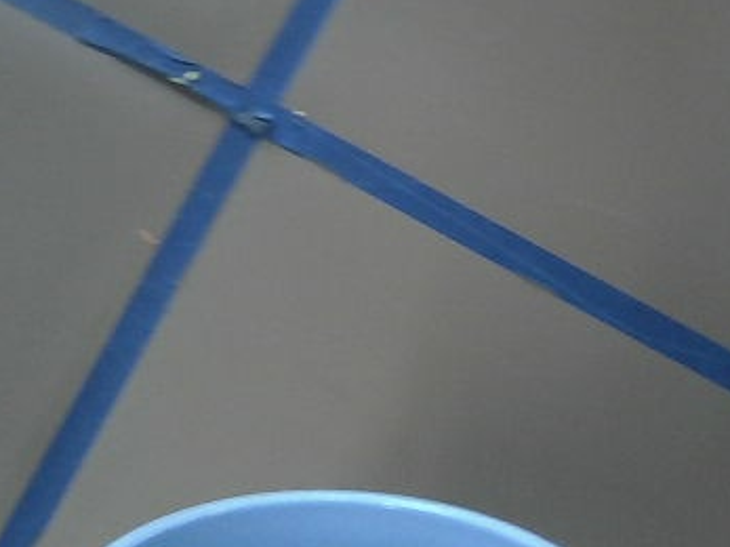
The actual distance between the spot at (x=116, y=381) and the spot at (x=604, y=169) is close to 14.5cm.
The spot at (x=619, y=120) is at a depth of 27.8cm.
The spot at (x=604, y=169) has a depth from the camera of 27.7cm.
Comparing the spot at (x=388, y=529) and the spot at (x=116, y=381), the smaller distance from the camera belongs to the spot at (x=388, y=529).
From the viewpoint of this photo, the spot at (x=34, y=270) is 25.2cm away.
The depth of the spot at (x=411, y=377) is 26.5cm.
